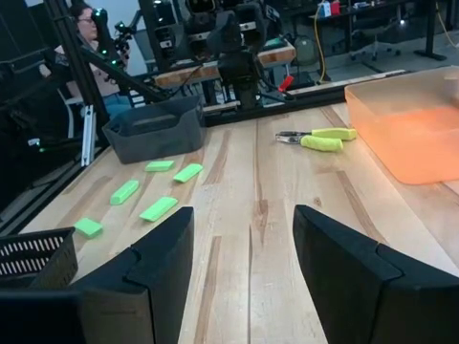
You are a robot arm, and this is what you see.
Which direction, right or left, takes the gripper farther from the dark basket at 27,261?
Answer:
right
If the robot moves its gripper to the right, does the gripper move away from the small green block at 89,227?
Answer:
yes
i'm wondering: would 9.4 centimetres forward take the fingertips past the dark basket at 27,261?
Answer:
no
